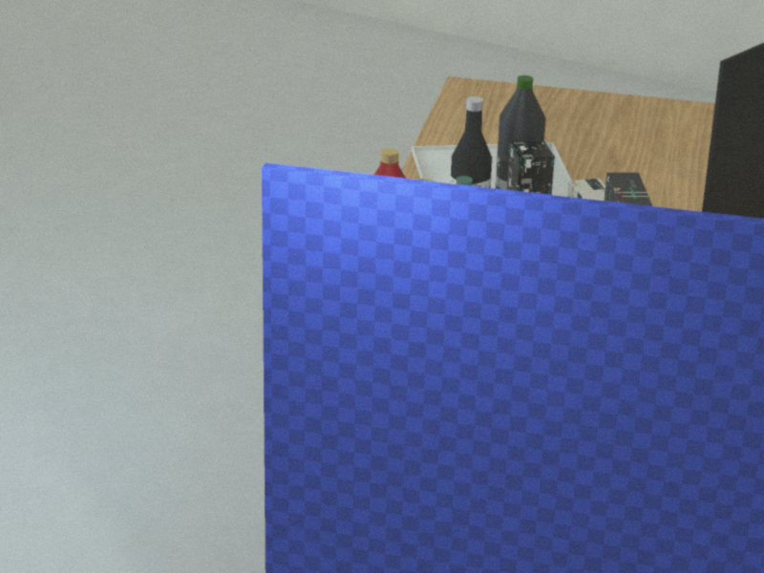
As far as I can tell, point (519, 188) is 3.25 meters from the camera.
distance from point (577, 533) to point (562, 177) is roughly 1.09 meters
From the lens, point (88, 559) is about 3.57 meters away.
